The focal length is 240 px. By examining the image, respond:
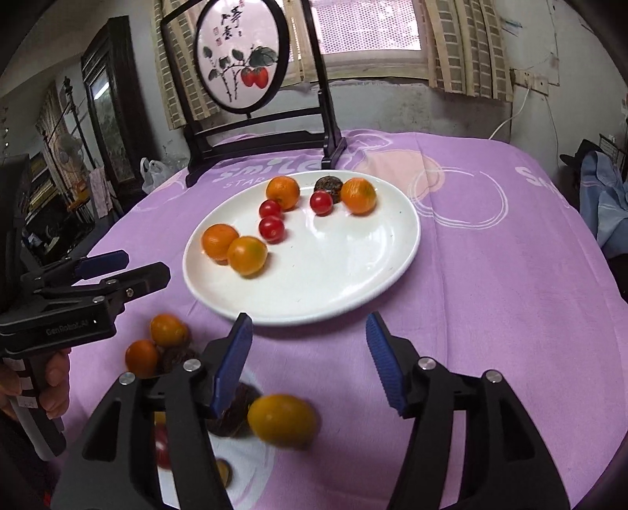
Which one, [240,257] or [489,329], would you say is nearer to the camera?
[489,329]

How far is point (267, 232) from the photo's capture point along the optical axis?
10.10 inches

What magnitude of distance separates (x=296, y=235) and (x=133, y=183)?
160.6cm

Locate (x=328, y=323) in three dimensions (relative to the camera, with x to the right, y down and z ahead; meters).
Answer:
(0.014, 0.054, 0.190)

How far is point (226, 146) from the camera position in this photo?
49.3cm

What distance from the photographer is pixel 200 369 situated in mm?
72

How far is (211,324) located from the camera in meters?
0.206

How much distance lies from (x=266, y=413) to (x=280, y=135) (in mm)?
467

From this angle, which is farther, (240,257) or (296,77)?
(296,77)

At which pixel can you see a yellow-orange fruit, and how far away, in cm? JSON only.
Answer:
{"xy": [282, 420], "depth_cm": 11.1}

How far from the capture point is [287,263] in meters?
0.243

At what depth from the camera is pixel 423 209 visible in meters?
0.262

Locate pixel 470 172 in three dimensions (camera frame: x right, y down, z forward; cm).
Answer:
(24.4, -13.0, 29.7)

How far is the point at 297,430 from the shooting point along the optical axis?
0.109 metres

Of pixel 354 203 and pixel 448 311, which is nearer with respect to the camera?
pixel 448 311

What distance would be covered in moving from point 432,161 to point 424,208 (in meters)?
0.137

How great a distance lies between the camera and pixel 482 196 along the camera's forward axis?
0.254 meters

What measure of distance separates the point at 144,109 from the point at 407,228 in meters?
1.730
